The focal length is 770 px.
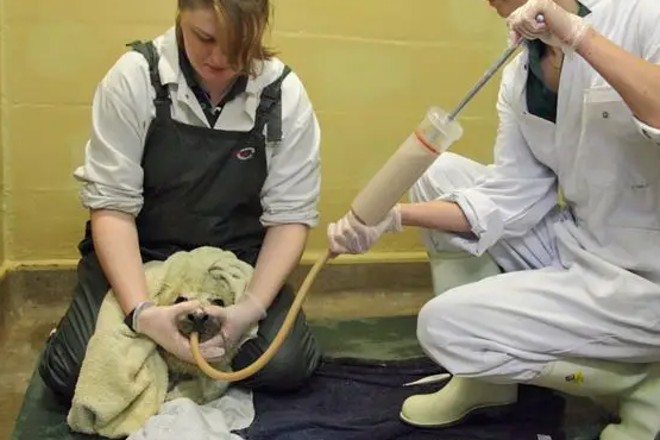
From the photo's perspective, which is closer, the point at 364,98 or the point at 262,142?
the point at 262,142

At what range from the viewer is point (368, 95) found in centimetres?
250

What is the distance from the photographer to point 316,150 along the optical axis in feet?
5.54

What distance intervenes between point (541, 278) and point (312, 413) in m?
0.56

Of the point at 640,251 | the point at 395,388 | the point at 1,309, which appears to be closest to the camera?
the point at 640,251

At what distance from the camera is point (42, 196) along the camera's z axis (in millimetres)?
2358

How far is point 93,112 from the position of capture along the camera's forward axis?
1.60 m

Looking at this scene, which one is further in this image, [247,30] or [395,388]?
[395,388]

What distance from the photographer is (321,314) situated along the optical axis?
7.80 feet

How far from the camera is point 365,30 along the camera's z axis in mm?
2465

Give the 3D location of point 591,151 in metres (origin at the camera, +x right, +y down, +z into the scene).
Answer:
(0.50, -0.13, 1.45)

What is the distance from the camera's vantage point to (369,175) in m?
2.56

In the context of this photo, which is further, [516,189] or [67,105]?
[67,105]

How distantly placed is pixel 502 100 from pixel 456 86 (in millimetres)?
904

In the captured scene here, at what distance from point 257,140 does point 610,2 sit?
0.76m

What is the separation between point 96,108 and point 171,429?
656mm

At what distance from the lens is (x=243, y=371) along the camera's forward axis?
1.44 m

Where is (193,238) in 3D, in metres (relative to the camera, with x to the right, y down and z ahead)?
(-0.30, 0.04, 1.74)

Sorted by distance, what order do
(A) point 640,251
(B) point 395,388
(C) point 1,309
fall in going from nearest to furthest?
1. (A) point 640,251
2. (B) point 395,388
3. (C) point 1,309

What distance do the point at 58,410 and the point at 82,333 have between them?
166mm

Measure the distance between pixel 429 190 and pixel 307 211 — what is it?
0.31m

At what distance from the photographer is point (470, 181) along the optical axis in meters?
1.75

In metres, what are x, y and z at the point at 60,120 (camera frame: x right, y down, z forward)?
(-0.79, -0.29, 2.32)
